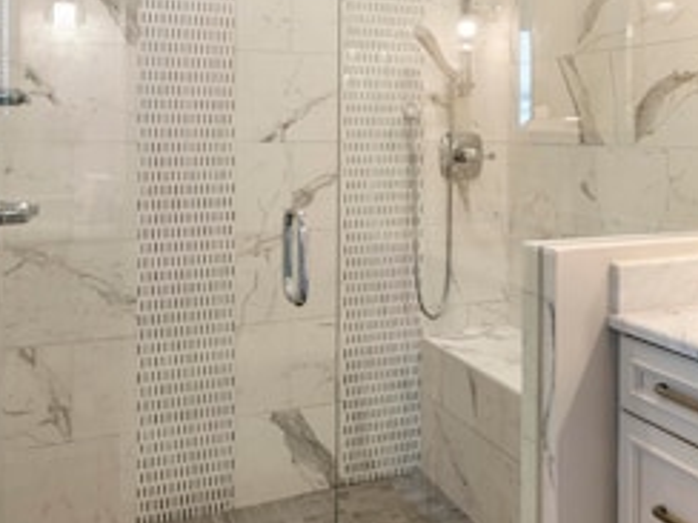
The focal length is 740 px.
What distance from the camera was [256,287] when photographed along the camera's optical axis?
7.18 feet

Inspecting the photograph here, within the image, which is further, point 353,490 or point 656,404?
point 353,490

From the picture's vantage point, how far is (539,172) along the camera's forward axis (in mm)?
2218

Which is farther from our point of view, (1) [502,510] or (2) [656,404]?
(1) [502,510]

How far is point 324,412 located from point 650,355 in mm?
996

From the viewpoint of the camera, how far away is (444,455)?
2.19 meters

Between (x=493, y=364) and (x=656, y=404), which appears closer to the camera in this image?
(x=656, y=404)

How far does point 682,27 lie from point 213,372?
1.65 m

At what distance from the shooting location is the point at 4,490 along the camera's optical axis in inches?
88.3

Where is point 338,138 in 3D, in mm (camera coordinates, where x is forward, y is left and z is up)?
(2038, 16, 348)

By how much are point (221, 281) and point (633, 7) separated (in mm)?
1447

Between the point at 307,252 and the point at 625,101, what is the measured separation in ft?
3.41

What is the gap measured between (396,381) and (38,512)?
40.9 inches

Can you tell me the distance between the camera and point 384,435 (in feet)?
7.22

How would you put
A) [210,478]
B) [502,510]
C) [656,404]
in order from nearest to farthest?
[656,404] → [502,510] → [210,478]

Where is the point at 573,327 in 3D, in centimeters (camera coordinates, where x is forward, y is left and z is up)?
(159, -49, -14)

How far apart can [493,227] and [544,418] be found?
0.71m

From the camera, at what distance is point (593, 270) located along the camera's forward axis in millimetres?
1575

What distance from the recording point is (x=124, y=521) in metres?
2.32

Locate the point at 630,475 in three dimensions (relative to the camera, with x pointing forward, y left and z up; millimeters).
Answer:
(1602, -612, -447)

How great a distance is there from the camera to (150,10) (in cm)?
206

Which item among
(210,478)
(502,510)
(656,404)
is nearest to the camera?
(656,404)

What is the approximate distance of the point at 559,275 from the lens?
155cm
